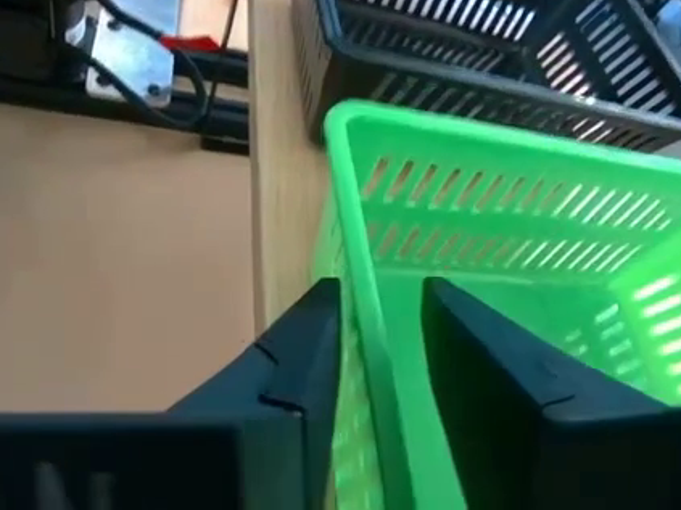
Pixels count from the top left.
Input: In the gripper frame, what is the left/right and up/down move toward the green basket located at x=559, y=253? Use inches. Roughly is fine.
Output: Right 3 in, then down 1 in.
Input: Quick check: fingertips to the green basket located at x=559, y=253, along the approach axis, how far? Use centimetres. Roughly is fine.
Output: 9 cm.
